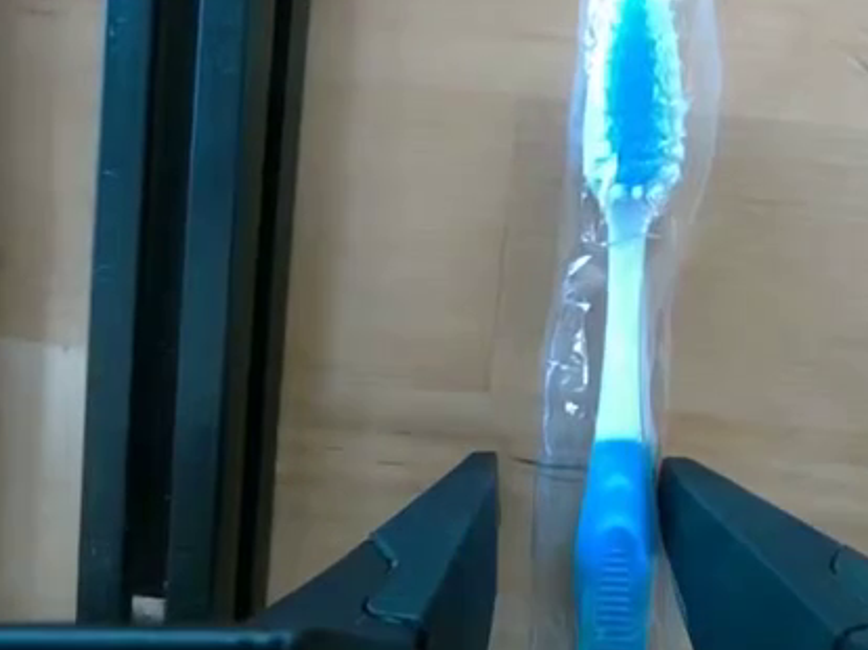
Operator: what in-plane offset gets the end effector aligned with the blue-handled toothbrush in the wrist cam view
Use a full sentence.
Robot: Aiming the tool tip at the blue-handled toothbrush without moving forward requires 0.2 inches to the right and 2.3 inches up.
Operator: From the camera, how far is the blue-handled toothbrush? Use a full sentence.
Robot: The blue-handled toothbrush has a depth from the camera of 3.6 inches.
